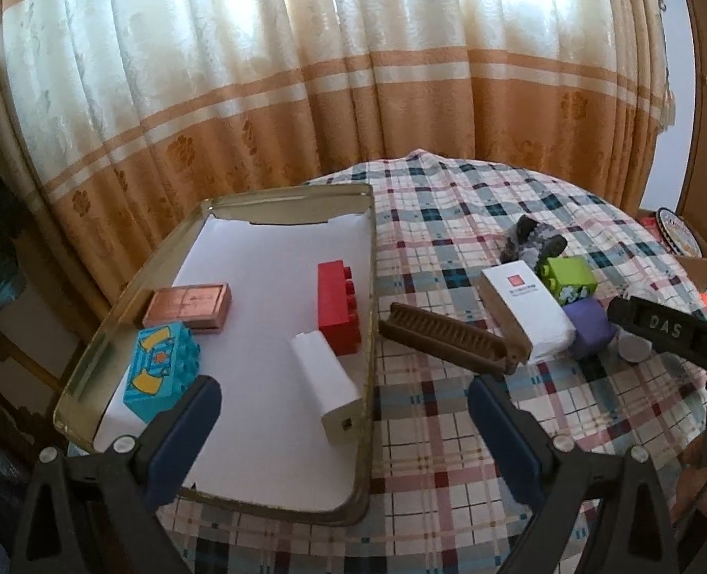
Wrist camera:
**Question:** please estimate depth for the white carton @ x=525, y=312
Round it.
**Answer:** I'd say 7 inches.

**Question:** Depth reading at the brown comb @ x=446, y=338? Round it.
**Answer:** 8 inches.

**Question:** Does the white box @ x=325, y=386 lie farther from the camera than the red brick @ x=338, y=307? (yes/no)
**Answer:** no

